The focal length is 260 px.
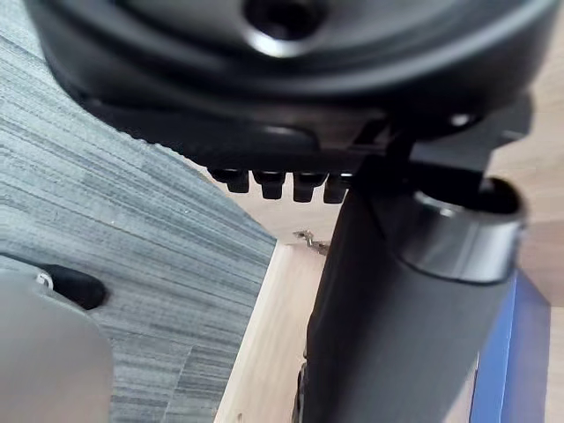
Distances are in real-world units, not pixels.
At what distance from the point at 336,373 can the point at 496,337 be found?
1.433ft

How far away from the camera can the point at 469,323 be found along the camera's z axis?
1.75 inches

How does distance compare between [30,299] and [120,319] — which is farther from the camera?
[120,319]

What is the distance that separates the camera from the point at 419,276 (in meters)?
0.043

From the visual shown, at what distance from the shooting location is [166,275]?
0.567m

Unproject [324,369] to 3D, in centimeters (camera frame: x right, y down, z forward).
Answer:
(0.8, 3.5, 6.4)

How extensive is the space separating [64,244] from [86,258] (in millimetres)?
43

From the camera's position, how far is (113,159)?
523mm

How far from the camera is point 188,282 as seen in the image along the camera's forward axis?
1.942 feet

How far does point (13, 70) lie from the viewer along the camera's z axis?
44.1 cm

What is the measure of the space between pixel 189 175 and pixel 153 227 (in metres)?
0.141

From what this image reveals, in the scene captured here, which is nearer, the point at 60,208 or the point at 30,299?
the point at 30,299

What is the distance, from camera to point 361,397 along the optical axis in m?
0.058

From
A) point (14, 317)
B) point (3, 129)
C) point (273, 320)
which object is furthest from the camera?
point (273, 320)

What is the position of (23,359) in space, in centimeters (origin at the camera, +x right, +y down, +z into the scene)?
(-19.1, 9.5, 18.0)

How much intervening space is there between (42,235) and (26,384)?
393 millimetres

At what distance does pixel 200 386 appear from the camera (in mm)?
596

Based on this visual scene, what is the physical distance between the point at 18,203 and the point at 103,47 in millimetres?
597

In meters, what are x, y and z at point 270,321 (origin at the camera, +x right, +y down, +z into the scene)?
(-0.052, 0.233, 0.635)

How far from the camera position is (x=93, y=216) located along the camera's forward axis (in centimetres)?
50.2

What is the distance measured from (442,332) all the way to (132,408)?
2.242ft

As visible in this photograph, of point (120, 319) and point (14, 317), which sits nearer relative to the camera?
point (14, 317)

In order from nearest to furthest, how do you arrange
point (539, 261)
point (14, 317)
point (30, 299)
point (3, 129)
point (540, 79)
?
point (540, 79), point (14, 317), point (30, 299), point (539, 261), point (3, 129)
